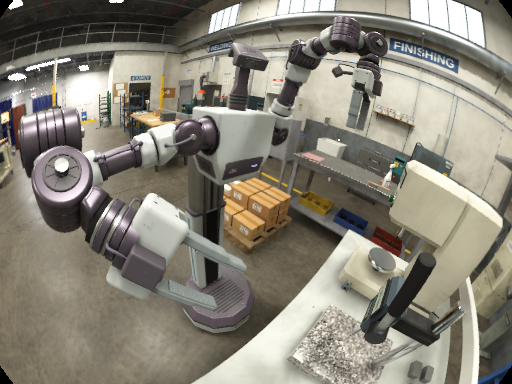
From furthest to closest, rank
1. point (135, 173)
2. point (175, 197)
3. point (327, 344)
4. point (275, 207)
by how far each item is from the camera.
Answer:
point (135, 173) → point (175, 197) → point (275, 207) → point (327, 344)

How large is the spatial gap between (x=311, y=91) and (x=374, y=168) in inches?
101.19

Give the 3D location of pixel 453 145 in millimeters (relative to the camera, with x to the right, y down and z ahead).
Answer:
(4096, -964, 2205)

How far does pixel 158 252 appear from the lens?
15.6 centimetres

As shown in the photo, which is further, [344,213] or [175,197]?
[175,197]

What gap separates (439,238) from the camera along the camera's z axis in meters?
0.339

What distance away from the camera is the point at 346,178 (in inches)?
70.08

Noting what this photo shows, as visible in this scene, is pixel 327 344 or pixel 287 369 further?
pixel 327 344

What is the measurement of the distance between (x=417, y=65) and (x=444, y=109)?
107.1 cm

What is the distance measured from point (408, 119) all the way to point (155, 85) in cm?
1065.0

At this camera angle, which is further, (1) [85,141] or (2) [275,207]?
(1) [85,141]

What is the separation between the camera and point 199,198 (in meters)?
0.815

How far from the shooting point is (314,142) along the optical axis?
181.76 inches

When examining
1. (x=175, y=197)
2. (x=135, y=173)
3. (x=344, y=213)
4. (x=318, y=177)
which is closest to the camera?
(x=344, y=213)

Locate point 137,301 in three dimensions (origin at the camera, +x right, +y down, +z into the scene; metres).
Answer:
(-0.966, 0.892, 1.120)

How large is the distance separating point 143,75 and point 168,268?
987.1cm

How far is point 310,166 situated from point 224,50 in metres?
6.711

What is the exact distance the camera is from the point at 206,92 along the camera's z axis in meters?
7.092

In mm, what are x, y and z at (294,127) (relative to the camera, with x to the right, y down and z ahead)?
(464, -778, 2127)

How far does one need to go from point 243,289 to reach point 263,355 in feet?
2.953

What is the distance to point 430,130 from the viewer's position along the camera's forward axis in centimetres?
252.7

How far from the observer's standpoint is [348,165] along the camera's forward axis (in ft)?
7.075

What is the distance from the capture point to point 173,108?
915.3 centimetres
